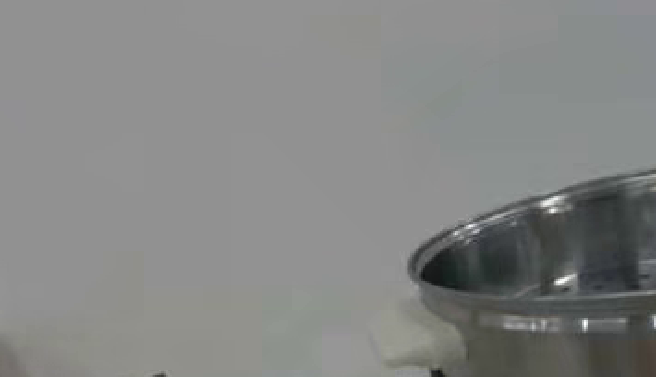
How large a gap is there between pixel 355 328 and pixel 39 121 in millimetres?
442

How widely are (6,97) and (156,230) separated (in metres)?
0.234

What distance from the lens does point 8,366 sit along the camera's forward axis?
705 mm

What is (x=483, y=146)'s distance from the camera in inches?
27.33

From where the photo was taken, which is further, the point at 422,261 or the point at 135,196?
the point at 135,196

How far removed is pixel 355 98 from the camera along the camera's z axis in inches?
27.14

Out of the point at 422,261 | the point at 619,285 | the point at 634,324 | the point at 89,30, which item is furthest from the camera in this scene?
the point at 89,30

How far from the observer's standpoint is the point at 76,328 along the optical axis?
704 mm

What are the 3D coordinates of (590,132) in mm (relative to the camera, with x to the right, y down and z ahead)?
(280, -59, 694)

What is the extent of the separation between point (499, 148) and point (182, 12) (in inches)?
15.07

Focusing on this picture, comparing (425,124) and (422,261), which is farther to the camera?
(425,124)

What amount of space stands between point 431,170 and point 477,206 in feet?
0.213

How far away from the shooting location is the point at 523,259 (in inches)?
19.48

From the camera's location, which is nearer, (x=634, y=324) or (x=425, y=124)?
(x=634, y=324)

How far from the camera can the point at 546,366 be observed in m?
0.291

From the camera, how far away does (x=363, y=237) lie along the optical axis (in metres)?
0.702

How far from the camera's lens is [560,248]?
500 millimetres

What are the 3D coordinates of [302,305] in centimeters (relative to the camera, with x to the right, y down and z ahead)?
(-3.2, 13.8, 70.7)

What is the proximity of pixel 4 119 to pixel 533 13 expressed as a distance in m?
0.603

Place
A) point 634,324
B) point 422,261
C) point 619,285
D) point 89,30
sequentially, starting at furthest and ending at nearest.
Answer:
point 89,30, point 619,285, point 422,261, point 634,324

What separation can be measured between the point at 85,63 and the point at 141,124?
0.094 meters

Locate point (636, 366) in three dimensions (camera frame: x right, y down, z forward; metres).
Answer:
(0.131, 0.076, 0.267)

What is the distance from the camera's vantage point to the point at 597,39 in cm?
68.6
